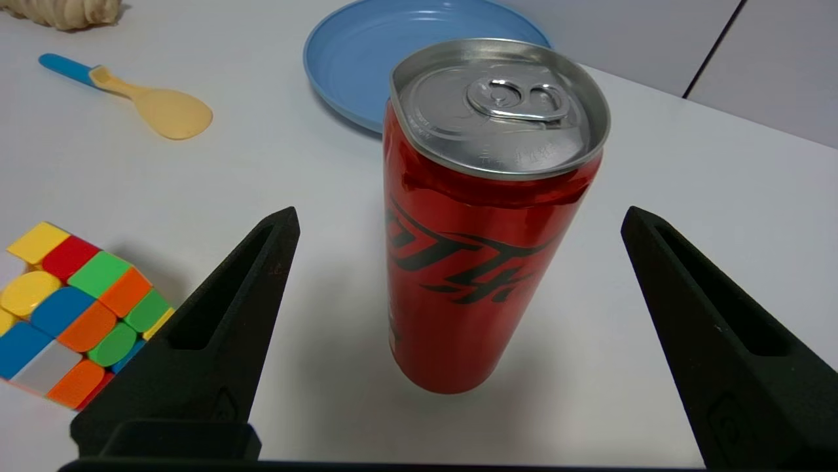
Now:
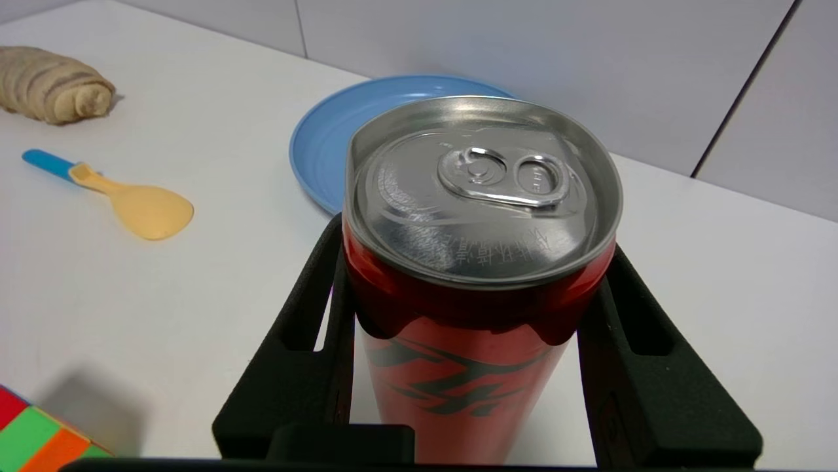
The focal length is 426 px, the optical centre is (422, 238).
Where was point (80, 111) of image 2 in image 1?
[89, 18]
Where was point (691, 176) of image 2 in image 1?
[683, 96]
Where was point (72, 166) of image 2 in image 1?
[90, 69]
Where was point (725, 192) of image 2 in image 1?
[714, 112]
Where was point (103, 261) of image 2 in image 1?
[132, 156]
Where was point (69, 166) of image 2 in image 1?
[88, 70]
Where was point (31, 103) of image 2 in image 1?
[41, 8]
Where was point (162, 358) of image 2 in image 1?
[196, 236]
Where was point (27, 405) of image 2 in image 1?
[100, 250]
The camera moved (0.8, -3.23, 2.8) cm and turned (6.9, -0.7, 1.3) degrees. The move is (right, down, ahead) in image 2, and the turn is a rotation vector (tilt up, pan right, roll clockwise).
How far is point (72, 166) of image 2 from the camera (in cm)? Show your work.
Same point in image 1: (90, 69)
Lens distortion: small
With the camera's turn undone = (90, 69) rotated by (-6.9, 0.7, -1.3) degrees = (108, 134)
Shift in x = 108 - 72 = 36 px
Pixels from centre = 108 - 422 = -314 px
Depth = (focal length * move right - pixels from centre * move ahead) / shift = (426 * 0.8 - (-314) * 2.8) / 36 = (340.8 - (-879.2)) / 36 = 1220 / 36 = 33.9 cm
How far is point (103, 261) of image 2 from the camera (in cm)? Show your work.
Same point in image 1: (132, 156)
Lens distortion: small
With the camera's turn undone = (132, 156) rotated by (-6.9, 0.7, -1.3) degrees = (143, 215)
Shift in y = 215 - 261 = -46 px
Pixels from centre = 215 - 238 = -23 px
Depth = (focal length * move down - pixels from centre * move ahead) / shift = (426 * (-3.23) - (-23) * 2.8) / (-46) = (-1375.98 - (-64.4)) / (-46) = -1311.58 / (-46) = 28.5 cm
